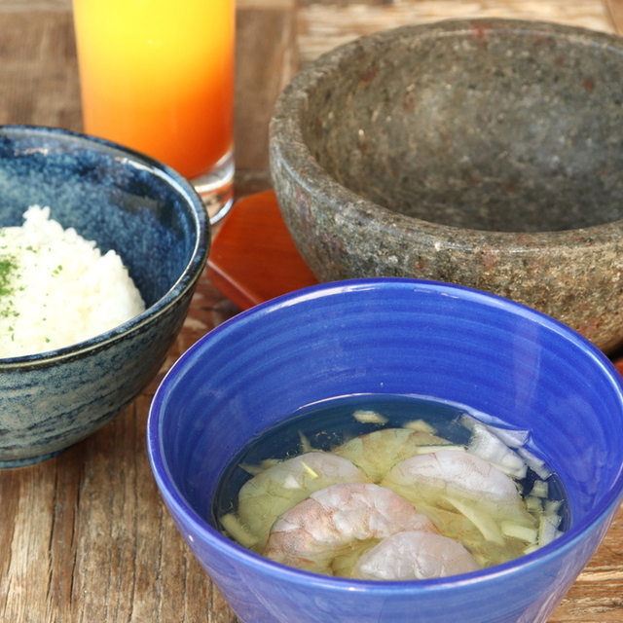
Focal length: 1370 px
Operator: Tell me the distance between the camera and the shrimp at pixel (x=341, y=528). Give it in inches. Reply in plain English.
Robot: The z-distance from the camera to the shrimp at pixel (x=341, y=528) is 14.2 inches.
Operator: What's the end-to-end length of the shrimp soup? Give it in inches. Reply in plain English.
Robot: The true length of the shrimp soup, not its pixel size, is 3.7 inches.
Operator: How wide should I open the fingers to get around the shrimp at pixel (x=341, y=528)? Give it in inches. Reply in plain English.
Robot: The shrimp at pixel (x=341, y=528) has a width of 0.9 inches.
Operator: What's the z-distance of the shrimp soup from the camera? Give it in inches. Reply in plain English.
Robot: The range from the camera to the shrimp soup is 14.6 inches.
